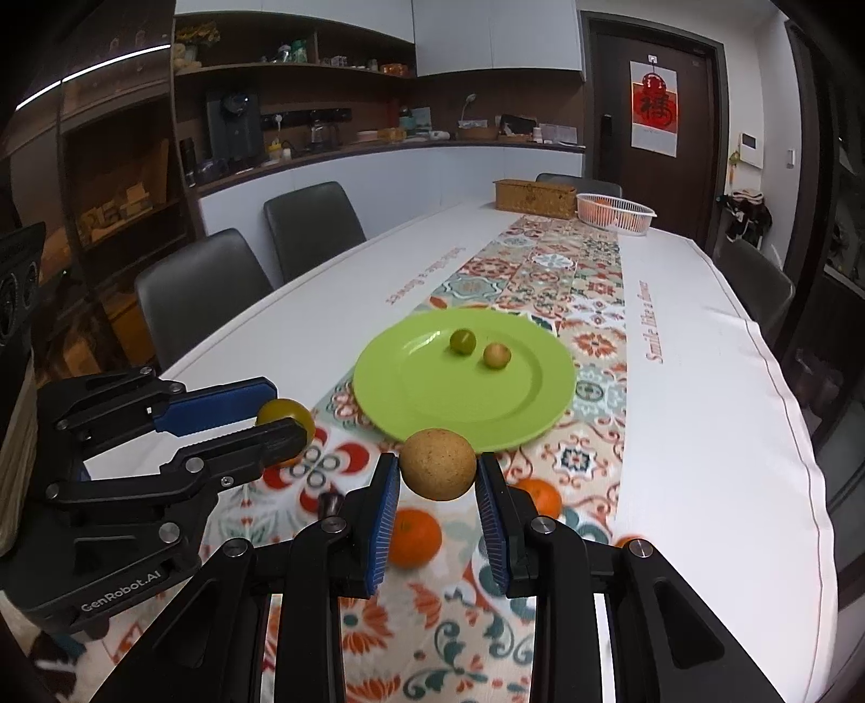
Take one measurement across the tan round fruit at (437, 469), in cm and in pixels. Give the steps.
True size ≈ 2.5 cm
Edges: (437, 429), (437, 500)
Size in the image = 500 - 429 = 71 px
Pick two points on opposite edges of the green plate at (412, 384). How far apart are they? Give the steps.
True size ≈ 21.5 cm
Edges: (357, 362), (573, 394)
Size in the image = sqrt((573 - 357)^2 + (394 - 362)^2) = 218 px
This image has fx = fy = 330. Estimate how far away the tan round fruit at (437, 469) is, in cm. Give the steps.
Depth = focal length * true size / size in the image = 330 * 2.5 / 71 = 11.6 cm
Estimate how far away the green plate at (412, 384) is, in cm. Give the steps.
Depth = focal length * true size / size in the image = 330 * 21.5 / 218 = 32.5 cm
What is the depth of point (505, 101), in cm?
159.9
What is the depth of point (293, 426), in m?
0.120
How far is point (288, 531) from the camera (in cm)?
21.4
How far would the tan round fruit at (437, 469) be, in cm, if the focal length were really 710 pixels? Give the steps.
Depth = focal length * true size / size in the image = 710 * 2.5 / 71 = 25.0 cm
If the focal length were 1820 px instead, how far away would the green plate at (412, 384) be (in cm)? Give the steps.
Depth = focal length * true size / size in the image = 1820 * 21.5 / 218 = 179.5 cm
